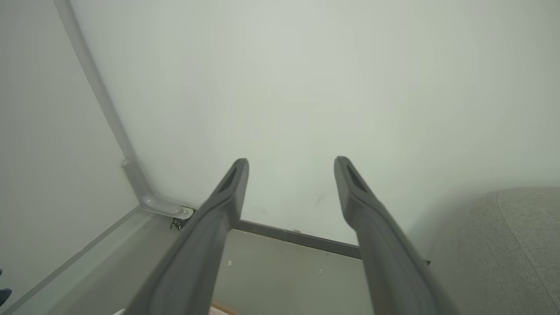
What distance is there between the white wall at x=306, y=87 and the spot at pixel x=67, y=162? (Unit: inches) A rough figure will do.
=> About 25 inches apart.
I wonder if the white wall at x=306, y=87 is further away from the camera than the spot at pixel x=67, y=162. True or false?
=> False
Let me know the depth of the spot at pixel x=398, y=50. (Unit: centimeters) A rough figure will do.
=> I'd estimate 33 centimeters.
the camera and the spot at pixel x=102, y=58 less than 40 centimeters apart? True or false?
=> False
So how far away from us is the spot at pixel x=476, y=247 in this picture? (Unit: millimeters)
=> That's 285 millimeters.
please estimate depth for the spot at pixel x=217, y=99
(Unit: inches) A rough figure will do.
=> Approximately 19 inches.
